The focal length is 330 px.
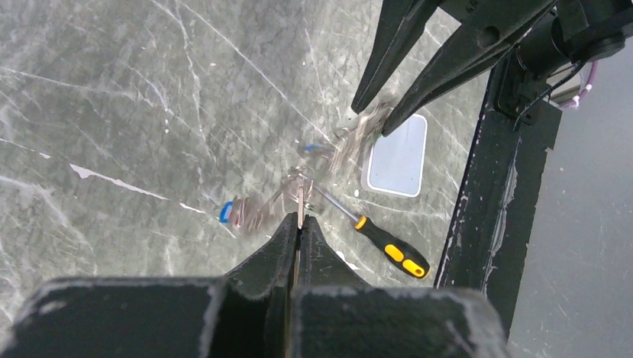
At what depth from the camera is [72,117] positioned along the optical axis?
34.0 centimetres

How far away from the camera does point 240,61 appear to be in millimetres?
390

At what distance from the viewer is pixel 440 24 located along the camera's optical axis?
0.464 m

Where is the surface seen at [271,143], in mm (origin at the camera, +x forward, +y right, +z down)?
(386, -52, -42)

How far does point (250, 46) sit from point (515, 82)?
14.58 inches

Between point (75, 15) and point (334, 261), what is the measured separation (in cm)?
42.3

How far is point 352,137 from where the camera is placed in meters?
0.410

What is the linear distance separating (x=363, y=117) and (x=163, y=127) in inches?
9.27

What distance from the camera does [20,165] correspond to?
0.324 meters

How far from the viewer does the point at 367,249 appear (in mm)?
396

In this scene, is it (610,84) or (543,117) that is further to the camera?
(610,84)

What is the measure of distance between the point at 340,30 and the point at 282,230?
0.375 metres

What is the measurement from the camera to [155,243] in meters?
0.343

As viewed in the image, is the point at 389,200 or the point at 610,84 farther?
the point at 610,84

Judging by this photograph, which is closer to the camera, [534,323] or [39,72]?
[39,72]

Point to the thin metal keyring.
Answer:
(300, 197)

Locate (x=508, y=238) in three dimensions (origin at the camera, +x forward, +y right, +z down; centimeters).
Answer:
(43.9, 25.8, 8.0)

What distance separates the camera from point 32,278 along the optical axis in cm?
31.4
